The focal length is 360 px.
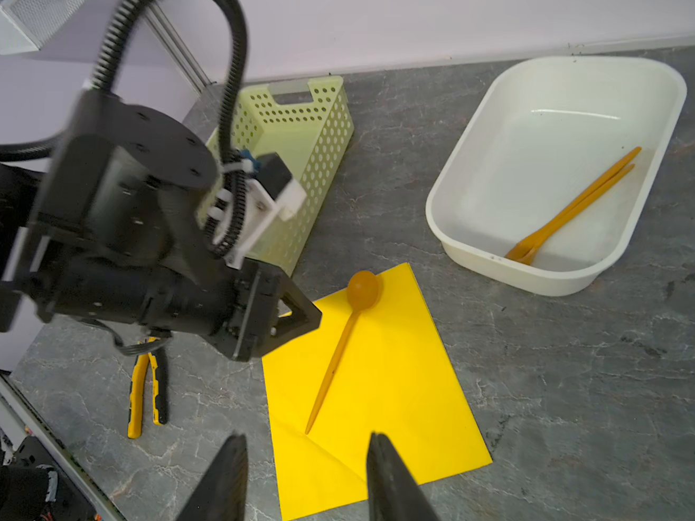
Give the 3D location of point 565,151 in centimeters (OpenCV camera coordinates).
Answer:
(24.1, -11.6, 43.1)

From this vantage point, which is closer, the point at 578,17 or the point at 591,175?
the point at 591,175

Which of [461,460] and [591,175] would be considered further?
[591,175]

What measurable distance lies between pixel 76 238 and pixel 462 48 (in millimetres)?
599

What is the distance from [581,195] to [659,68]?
0.401 ft

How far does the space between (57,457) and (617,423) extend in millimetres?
645

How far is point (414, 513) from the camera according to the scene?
0.227ft

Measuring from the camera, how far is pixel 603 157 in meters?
0.414

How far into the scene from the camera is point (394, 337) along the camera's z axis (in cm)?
39.3

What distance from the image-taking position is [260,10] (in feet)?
2.103

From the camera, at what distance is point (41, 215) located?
0.150m

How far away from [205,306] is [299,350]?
0.201 m

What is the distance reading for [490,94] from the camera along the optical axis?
0.421 metres

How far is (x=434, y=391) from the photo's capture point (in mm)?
358

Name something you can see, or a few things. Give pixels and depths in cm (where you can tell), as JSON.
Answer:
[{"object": "orange spoon", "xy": [336, 357], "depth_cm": 39.8}, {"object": "white tub", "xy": [451, 232]}]

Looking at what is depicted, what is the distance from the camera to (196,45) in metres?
0.772

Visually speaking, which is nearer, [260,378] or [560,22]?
[260,378]

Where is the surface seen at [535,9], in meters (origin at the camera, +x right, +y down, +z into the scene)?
(0.246, -0.315, 0.501)
